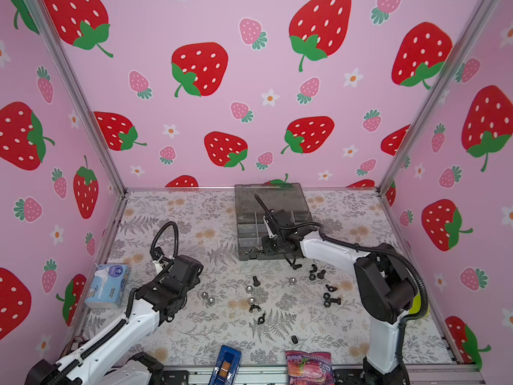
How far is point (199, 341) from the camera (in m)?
0.832
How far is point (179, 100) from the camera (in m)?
0.958
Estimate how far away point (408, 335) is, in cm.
84.0
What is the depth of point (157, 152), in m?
1.125
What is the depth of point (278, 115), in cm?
100.4
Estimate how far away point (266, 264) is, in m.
0.997
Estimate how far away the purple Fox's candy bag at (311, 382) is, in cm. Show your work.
Edge pixels: (287, 384), (335, 381)
Physical size ≈ 12.9 cm
Apparent size = √((335 − 287)² + (384 − 381)²) = 48 px
Focal length ≈ 270 px
Distance from the camera = focal length × physical size / apparent size = 270 × 12.9 / 48 = 72.6 cm
